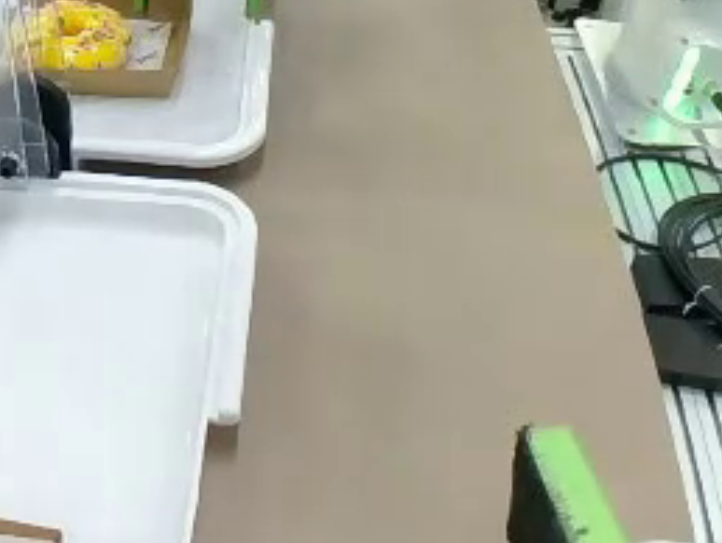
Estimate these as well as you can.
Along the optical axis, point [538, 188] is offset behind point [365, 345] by 124 mm.
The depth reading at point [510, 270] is 640 mm.
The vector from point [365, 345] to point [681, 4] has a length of 584 mm.
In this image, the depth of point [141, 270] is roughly 587 mm.
